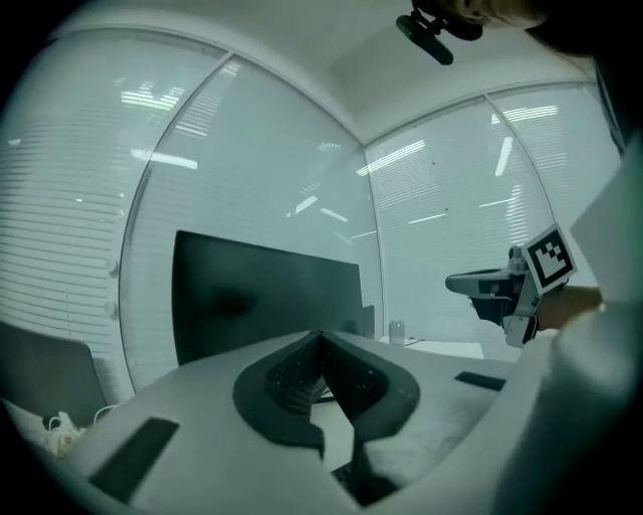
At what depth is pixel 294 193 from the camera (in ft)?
1.960

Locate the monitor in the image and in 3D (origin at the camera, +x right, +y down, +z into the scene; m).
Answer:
(266, 297), at (-0.095, 0.069, 0.251)

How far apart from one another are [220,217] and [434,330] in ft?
3.970

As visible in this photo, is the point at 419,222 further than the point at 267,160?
Yes

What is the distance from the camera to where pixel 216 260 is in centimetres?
18.9

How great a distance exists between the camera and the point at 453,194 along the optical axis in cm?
74.3

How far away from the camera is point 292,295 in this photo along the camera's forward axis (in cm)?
30.3

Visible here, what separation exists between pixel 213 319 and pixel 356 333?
49.4cm

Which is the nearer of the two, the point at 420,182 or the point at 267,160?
the point at 267,160

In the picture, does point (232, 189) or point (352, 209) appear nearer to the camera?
point (232, 189)

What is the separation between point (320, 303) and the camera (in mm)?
380

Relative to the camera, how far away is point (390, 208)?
41.69 inches

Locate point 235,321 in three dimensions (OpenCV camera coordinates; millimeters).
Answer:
(-127, 94, 197)

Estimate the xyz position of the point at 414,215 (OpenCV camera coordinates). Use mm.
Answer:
(640, -287, 930)

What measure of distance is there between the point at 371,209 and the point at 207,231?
1064mm

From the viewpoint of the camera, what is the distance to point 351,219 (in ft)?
2.867

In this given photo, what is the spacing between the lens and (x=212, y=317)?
17.1cm

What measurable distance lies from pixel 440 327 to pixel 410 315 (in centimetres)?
20.7
